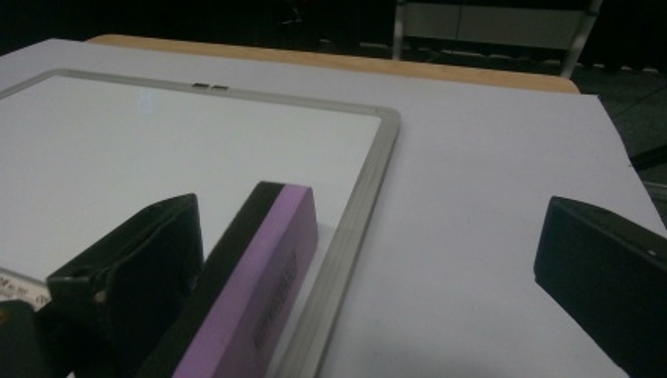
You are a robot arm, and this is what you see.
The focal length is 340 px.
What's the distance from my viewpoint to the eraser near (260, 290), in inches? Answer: about 5.4 inches
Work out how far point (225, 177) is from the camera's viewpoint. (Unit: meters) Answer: about 0.266 meters
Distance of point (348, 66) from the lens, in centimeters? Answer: about 48.2 centimeters
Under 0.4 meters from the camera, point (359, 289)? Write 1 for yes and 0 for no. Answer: 1
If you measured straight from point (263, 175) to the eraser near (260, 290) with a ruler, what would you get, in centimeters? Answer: about 14.0 centimeters
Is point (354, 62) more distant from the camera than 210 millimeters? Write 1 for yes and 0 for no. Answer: 1
